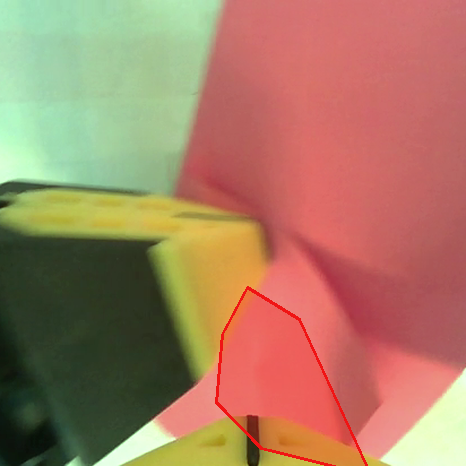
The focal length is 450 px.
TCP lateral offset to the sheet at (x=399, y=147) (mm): 31 right
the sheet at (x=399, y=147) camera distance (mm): 95
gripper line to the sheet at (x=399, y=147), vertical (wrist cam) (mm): 55 up
